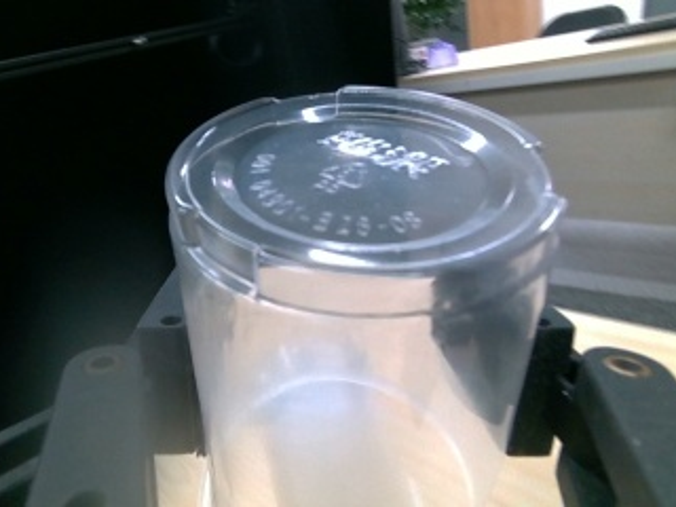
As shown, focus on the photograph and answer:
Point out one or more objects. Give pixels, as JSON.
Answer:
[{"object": "clear plastic cup", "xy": [353, 307]}]

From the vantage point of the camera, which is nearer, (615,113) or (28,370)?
(28,370)

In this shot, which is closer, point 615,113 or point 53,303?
point 53,303

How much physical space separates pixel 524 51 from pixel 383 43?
630 millimetres

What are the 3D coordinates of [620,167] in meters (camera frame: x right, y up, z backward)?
(0.804, 0.246, -1.395)

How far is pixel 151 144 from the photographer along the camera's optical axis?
120.2cm

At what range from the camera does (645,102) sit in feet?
4.210

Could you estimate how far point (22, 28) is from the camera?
96.2 cm

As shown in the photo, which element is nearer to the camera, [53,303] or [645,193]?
[53,303]

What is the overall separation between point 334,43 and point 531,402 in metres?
1.297

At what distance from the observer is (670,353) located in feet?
1.313

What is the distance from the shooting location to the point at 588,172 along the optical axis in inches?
57.13

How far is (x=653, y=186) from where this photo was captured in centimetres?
137.1

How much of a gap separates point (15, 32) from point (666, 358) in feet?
4.175

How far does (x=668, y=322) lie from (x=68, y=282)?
5.524 ft

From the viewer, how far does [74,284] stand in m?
1.107

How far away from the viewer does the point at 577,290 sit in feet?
5.438

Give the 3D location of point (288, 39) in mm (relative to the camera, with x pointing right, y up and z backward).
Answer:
(-138, 587, -1246)
